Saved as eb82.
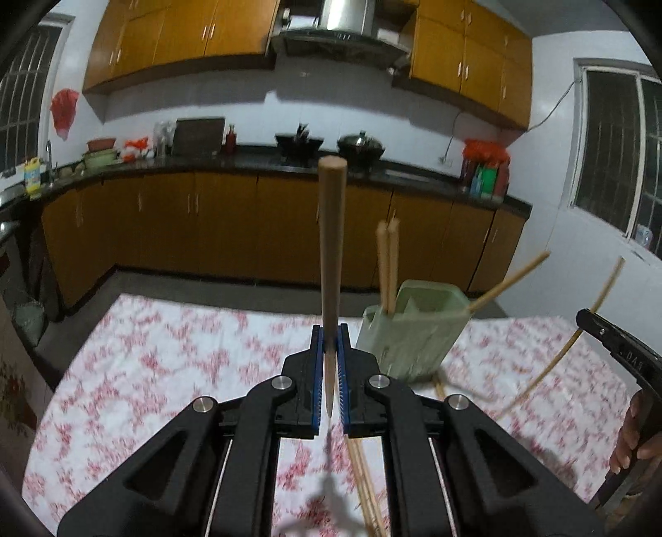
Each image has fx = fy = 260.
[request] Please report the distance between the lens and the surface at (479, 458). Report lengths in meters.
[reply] 0.04 m
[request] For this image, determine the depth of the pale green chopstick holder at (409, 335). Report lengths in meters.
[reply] 0.28 m
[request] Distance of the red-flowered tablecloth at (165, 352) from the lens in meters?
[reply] 0.32 m
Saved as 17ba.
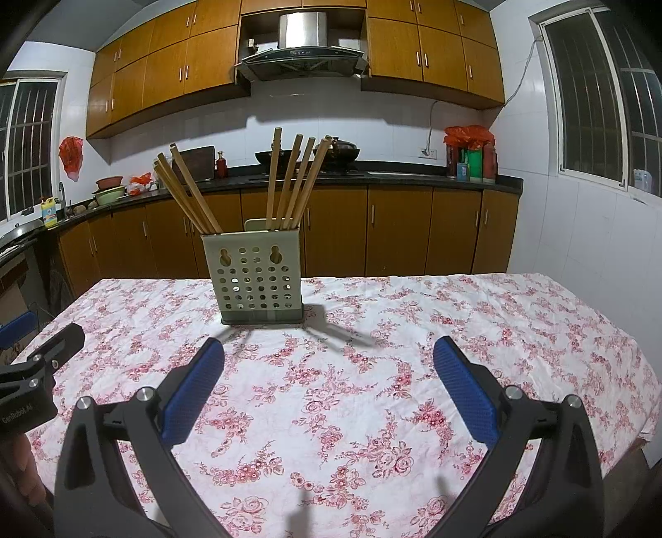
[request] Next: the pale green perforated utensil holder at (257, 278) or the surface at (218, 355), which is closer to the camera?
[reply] the surface at (218, 355)
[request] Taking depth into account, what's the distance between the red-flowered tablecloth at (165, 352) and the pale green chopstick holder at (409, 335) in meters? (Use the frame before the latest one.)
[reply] 0.35 m
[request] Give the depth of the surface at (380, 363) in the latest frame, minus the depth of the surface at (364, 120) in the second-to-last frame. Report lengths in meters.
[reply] -1.40 m
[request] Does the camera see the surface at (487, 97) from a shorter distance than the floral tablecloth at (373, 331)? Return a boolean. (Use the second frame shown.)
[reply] false
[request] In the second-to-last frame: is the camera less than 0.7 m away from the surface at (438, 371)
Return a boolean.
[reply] true
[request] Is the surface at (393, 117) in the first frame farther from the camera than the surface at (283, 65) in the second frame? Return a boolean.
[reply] true
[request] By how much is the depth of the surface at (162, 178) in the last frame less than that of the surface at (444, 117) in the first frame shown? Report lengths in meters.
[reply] 1.45 m
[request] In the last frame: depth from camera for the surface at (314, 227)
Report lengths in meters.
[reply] 1.53 m
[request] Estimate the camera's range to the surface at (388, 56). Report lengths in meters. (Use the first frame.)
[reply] 1.21 m
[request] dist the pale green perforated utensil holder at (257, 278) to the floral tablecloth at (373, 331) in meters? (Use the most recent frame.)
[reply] 0.18 m
